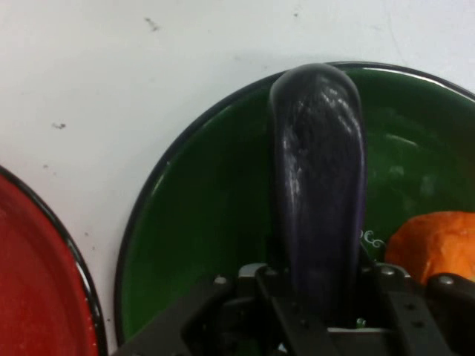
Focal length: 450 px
Which one is more distant from the lens: the eggplant or the green plate?
the green plate

What's the actual width across the eggplant?
3.2 cm

Figure out the length of the eggplant.
8.9 cm

